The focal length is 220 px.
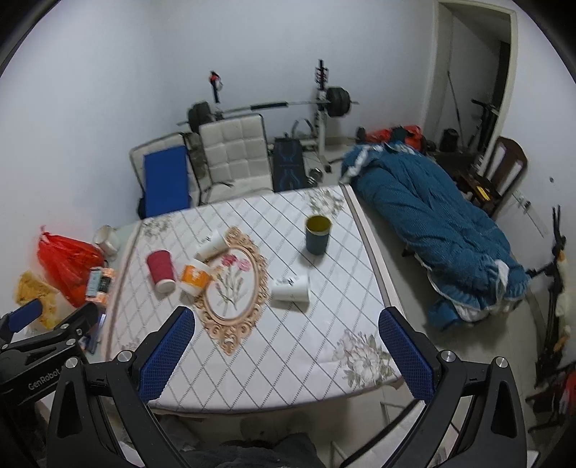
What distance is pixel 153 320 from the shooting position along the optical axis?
53.7 cm

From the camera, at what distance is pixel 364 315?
1.731 feet

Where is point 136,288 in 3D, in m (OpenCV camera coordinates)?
(-0.494, 0.144, 0.606)

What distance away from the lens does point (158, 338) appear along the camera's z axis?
80mm

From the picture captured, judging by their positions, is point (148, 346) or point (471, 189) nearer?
point (148, 346)

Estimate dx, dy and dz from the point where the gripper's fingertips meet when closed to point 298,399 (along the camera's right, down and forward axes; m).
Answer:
(0.027, 0.310, 0.280)

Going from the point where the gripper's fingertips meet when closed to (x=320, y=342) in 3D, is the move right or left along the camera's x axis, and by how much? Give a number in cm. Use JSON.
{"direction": "right", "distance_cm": 8.2}

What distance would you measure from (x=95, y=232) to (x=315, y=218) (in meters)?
1.046

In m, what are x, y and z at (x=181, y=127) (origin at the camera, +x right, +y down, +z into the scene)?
(-1.081, -1.213, 1.888)

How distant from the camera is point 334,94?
5.440 ft

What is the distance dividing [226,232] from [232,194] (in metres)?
0.669

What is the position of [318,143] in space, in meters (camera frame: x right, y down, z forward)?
(0.356, -1.089, 2.201)

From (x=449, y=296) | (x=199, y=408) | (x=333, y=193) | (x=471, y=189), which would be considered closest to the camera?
(x=199, y=408)

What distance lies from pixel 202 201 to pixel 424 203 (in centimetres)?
146.5

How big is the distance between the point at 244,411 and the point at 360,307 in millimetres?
391

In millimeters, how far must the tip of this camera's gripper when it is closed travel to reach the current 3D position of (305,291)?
394

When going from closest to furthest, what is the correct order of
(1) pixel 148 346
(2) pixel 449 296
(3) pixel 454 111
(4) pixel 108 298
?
(1) pixel 148 346 < (4) pixel 108 298 < (2) pixel 449 296 < (3) pixel 454 111

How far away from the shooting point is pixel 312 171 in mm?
2003

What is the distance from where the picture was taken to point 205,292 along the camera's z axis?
0.591 metres

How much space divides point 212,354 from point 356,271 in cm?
44.8

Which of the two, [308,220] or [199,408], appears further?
[308,220]

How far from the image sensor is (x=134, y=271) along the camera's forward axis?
64.7 centimetres

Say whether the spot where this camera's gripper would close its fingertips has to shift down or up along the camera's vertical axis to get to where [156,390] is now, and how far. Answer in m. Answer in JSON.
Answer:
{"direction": "down", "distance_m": 0.023}

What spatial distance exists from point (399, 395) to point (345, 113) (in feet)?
7.330

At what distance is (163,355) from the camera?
7.6cm

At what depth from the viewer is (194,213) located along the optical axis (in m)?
0.797

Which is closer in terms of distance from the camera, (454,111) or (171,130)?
(171,130)
